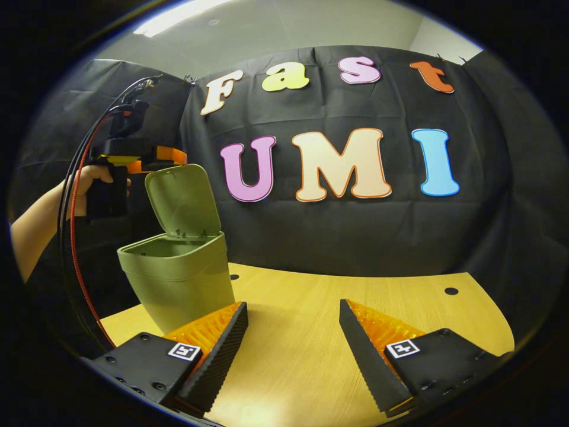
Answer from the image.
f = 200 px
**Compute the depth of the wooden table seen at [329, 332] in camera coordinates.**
38.5 centimetres

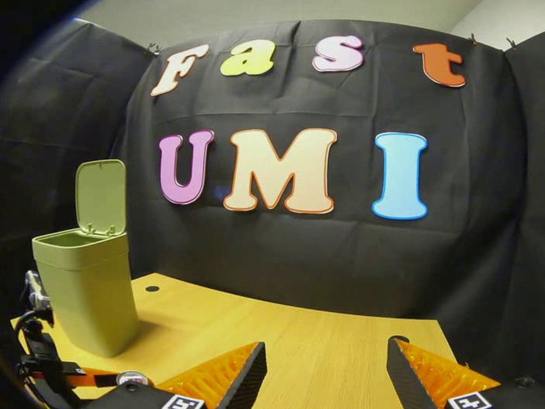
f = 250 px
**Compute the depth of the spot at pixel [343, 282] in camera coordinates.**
71.4 centimetres

